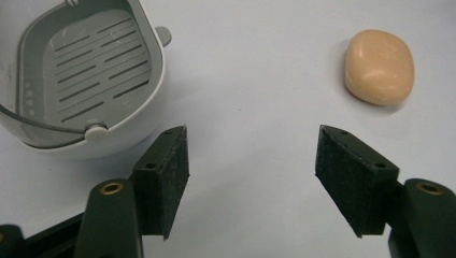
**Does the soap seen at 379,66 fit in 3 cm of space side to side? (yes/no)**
No

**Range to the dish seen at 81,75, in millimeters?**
146 mm

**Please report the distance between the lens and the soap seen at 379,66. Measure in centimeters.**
19.4 cm

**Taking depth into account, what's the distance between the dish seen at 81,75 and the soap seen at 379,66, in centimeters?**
22.5 cm

